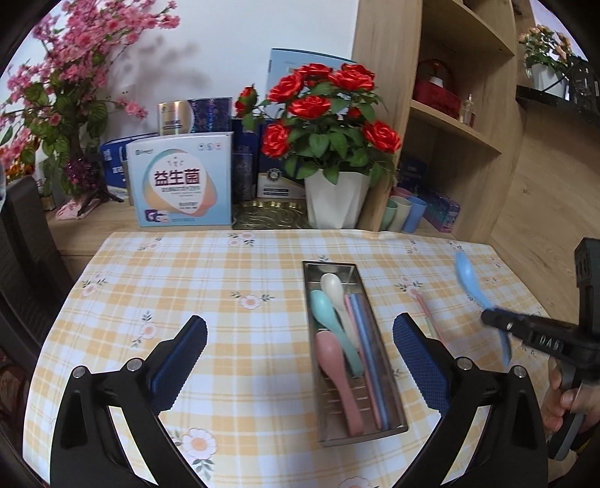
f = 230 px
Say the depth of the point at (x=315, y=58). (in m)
0.515 m.
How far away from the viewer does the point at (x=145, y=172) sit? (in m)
Looks like 0.453 m.
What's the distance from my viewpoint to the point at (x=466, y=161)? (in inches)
The depth is 24.3 in.
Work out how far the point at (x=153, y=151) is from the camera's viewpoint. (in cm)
Maybe 43.1 cm.
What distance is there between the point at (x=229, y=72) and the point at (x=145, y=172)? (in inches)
Close to 17.1 in.
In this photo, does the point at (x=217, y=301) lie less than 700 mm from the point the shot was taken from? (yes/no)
yes
